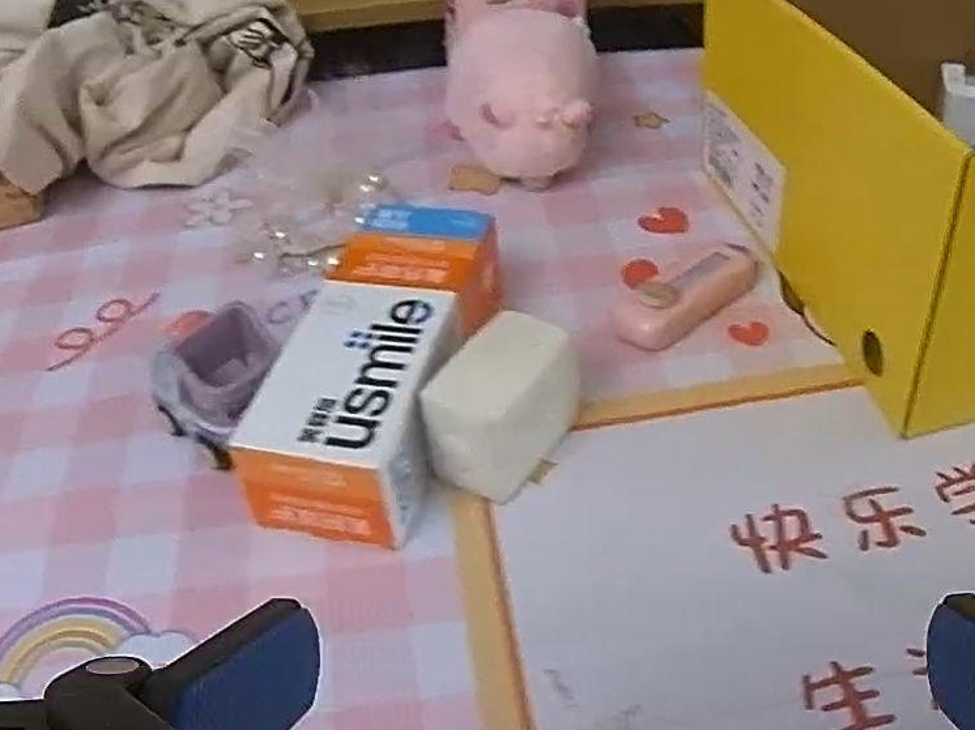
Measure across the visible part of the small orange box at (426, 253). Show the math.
Physical size ≈ 6.2 cm
Edge pixels: (360, 225), (499, 284)
Size in the image = √((499 − 360)² + (284 − 225)²) = 151 px
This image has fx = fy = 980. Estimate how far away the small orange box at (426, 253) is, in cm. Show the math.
Depth = focal length × physical size ÷ size in the image = 980 × 6.2 ÷ 151 = 40.2 cm
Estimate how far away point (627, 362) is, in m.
0.388
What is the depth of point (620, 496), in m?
0.334
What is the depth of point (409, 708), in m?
0.268
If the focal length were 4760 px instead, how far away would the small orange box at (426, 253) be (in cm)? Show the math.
Depth = focal length × physical size ÷ size in the image = 4760 × 6.2 ÷ 151 = 195.4 cm
